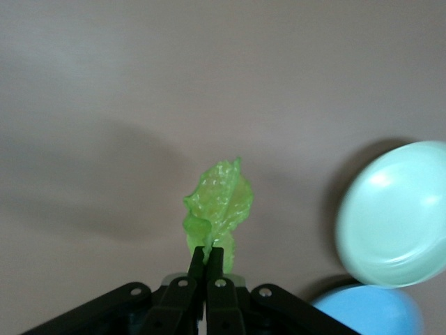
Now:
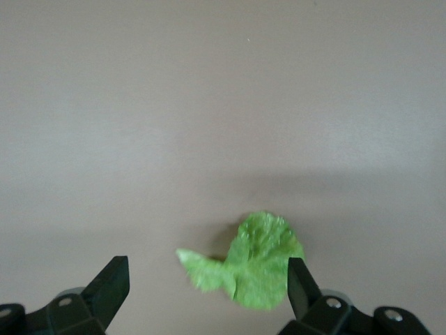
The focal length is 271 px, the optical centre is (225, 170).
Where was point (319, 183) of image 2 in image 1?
[176, 145]
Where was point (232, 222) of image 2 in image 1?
[50, 152]
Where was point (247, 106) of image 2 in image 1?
[114, 11]
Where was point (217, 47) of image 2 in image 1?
out of view
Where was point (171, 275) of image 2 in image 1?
out of view
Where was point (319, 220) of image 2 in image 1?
[162, 187]
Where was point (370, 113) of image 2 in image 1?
[267, 87]
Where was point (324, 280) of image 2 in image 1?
[145, 254]
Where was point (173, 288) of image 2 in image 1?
out of view
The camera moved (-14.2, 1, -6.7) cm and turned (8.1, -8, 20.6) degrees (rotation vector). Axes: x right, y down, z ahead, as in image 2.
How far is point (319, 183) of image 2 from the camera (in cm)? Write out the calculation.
Match in image 1: (176, 145)
Lens distortion: small
With the camera's turn undone = (176, 145) rotated by (-8.1, 8, -20.6) degrees = (215, 195)
Shift in x = 215 − 319 = -104 px
Pixels from centre = 215 − 225 = -10 px
Depth = (focal length × move right − pixels from centre × move ahead) ÷ shift = (271 × (-14.2) − (-10) × (-6.7)) ÷ (-104) = (-3848.2 − 67) ÷ (-104) = -3915.2 ÷ (-104) = 37.6 cm
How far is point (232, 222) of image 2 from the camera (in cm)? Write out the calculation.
Match in image 1: (50, 152)
Lens distortion: small
With the camera's turn undone = (50, 152) rotated by (-8.1, 8, -20.6) degrees = (108, 242)
Shift in x = 108 − 232 = -124 px
Pixels from centre = 108 − 225 = -117 px
Depth = (focal length × move right − pixels from centre × move ahead) ÷ shift = (271 × (-14.2) − (-117) × (-6.7)) ÷ (-124) = (-3848.2 − 783.9) ÷ (-124) = -4632.1 ÷ (-124) = 37.4 cm
